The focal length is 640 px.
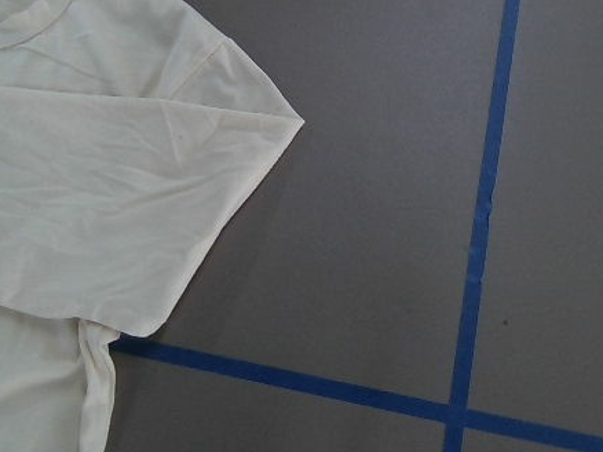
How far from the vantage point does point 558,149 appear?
1.312 ft

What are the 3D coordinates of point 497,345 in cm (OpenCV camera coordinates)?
(11.2, 6.8, 37.4)

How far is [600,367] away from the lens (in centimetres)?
37.2

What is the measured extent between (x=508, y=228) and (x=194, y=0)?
9.92 inches

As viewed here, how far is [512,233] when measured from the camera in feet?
1.274

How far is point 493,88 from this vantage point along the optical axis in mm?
408

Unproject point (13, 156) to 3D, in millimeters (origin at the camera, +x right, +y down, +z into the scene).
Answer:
(-182, -44, 395)

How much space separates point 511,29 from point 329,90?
12.8cm

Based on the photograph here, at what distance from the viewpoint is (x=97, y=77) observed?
408 millimetres

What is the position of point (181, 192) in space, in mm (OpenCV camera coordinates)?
(-74, -21, 387)

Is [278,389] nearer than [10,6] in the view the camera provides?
Yes

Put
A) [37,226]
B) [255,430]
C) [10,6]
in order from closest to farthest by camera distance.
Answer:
[255,430], [37,226], [10,6]

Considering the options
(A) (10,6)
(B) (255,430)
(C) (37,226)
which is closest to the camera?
(B) (255,430)

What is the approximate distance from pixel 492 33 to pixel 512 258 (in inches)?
5.87

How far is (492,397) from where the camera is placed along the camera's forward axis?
368 millimetres

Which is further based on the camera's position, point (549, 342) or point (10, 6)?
point (10, 6)

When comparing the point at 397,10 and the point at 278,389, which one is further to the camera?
the point at 397,10

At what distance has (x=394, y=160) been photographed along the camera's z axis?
39.7cm

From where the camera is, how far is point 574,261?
1.263 feet

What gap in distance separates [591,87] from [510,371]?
188 millimetres

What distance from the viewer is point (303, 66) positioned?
0.411 m

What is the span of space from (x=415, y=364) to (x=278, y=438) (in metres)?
0.087

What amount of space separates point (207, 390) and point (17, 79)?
0.234 m
